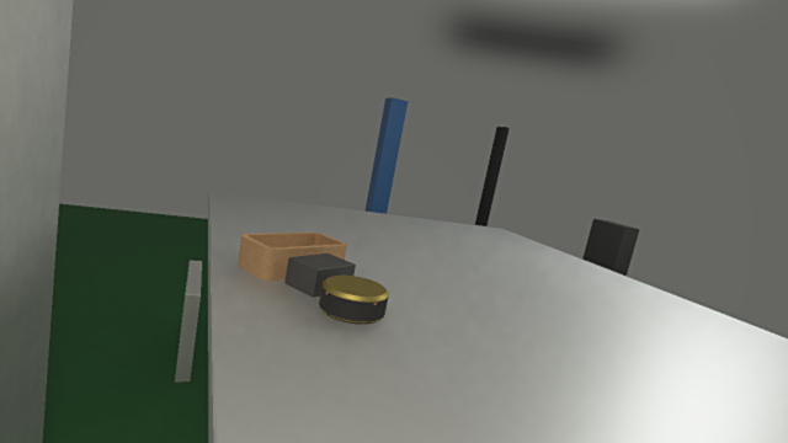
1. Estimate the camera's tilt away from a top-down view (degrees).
81
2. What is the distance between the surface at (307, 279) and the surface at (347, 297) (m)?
0.095
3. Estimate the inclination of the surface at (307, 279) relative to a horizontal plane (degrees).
90
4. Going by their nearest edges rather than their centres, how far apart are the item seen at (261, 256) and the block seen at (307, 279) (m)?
0.009
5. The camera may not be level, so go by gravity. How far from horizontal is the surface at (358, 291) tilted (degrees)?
1
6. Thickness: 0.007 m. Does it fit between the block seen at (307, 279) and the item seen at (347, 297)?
Yes
